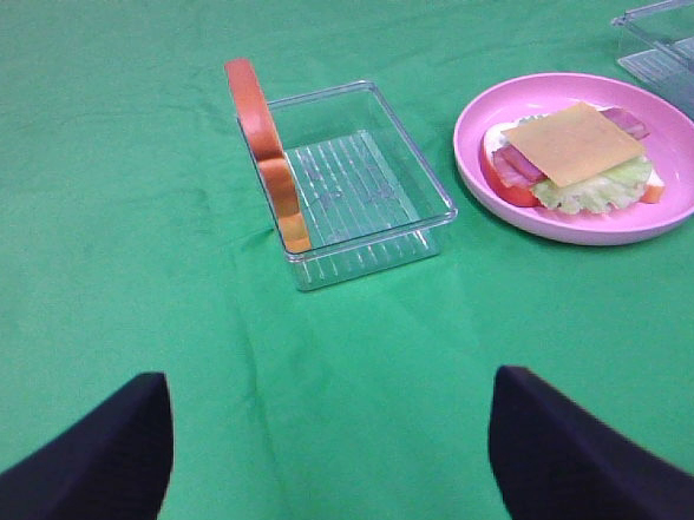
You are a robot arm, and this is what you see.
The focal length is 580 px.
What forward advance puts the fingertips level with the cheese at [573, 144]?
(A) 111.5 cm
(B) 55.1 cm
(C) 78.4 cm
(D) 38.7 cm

D

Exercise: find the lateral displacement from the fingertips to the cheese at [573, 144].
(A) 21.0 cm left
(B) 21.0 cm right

B

